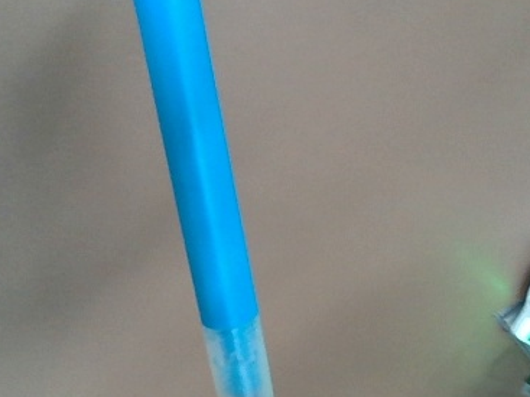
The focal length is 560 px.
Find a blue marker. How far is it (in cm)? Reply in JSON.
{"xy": [192, 168], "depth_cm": 13.0}
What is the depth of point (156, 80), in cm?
12.6
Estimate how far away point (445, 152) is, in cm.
41.7
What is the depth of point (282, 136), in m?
0.362
